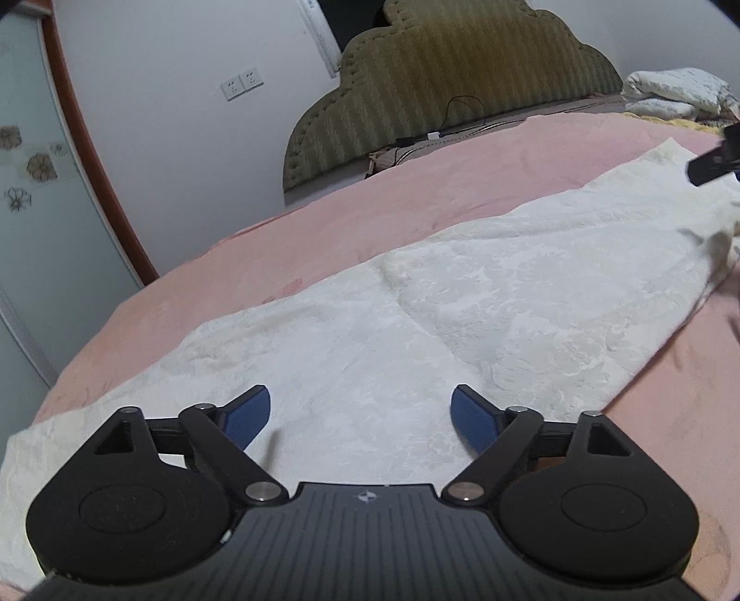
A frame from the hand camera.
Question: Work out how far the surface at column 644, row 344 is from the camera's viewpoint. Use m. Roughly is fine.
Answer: 0.13 m

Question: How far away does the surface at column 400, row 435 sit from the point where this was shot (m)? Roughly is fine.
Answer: 0.14 m

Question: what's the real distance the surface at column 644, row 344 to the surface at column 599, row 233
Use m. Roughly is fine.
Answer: 0.11 m

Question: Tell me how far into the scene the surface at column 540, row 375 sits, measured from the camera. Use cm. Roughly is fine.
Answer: 14 cm

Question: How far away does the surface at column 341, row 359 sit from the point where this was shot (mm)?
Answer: 196 mm

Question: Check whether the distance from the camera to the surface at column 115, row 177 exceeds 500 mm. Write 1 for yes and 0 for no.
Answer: 1

